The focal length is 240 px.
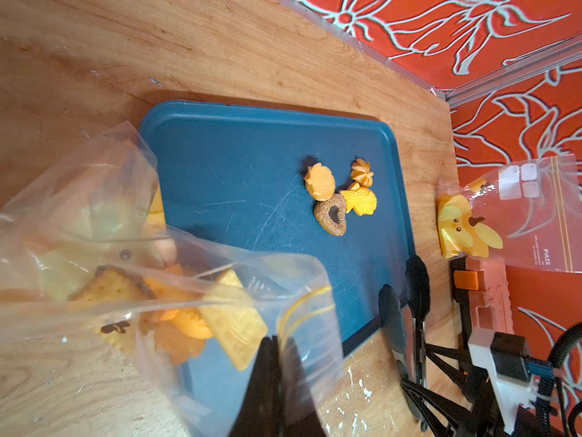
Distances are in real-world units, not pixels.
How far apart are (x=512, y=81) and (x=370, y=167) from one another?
1.719 feet

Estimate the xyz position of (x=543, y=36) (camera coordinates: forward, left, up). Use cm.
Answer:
(49.5, -50.1, 33.9)

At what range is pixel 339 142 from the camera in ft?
1.091

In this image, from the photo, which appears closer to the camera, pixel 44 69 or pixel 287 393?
pixel 287 393

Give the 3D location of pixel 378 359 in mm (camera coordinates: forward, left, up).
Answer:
(352, -120, -182)

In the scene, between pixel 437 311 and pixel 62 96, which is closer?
pixel 62 96

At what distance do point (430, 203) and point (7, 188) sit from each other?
58.5cm

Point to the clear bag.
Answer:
(117,242)

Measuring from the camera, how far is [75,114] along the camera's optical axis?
0.522 feet

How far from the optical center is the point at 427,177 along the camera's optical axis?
514 mm

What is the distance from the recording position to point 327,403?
0.936 ft

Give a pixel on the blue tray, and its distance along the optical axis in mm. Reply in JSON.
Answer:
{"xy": [230, 158], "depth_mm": 226}

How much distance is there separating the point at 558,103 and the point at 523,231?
0.344m

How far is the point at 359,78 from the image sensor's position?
38.7cm

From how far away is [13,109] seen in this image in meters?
0.141

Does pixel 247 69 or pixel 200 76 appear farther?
pixel 247 69

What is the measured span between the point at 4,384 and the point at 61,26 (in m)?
0.211

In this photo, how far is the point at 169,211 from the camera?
189 millimetres

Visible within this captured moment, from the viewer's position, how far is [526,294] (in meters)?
0.611
